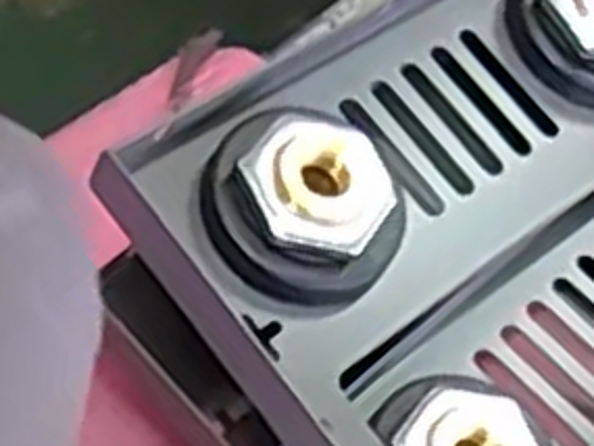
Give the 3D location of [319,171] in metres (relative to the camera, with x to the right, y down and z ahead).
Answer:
(0.004, -0.009, 0.257)

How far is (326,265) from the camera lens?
0.255 metres

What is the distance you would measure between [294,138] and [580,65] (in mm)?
73

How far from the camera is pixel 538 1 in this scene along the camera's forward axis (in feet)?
0.990

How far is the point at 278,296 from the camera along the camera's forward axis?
255 millimetres

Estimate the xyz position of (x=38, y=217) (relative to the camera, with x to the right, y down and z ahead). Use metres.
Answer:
(-0.031, -0.001, 0.166)

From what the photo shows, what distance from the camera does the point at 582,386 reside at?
29.2 cm

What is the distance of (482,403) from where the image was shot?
268 mm

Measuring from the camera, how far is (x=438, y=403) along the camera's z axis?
267mm

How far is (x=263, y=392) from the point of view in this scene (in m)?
0.239

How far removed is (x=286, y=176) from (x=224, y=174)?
0.012 m

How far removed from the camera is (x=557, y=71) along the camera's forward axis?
0.299 m

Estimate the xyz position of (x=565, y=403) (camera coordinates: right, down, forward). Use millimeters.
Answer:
(54, 36, 289)

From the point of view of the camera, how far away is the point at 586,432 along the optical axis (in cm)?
28.8

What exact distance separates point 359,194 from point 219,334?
0.125 ft
